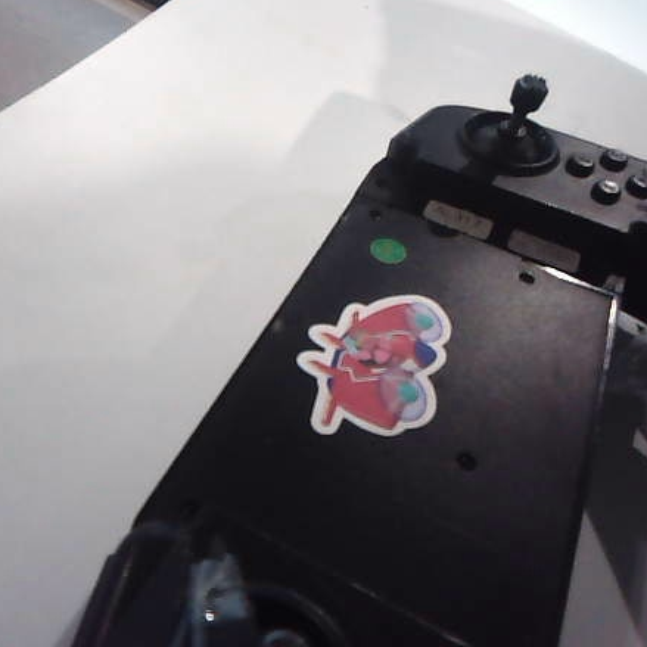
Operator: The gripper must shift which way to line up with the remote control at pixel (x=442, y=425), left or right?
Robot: Right, no doubt.
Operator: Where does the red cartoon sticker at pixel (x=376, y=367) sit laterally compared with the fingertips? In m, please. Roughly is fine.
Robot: Approximately 0.04 m to the right.
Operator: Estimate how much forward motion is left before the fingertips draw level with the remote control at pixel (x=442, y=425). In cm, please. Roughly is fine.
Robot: Around 6 cm forward.
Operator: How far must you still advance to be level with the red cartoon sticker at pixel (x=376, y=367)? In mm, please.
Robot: It's 69 mm.
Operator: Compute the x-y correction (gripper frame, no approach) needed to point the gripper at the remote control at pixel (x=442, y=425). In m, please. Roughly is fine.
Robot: It's 0.05 m to the right and 0.02 m down.
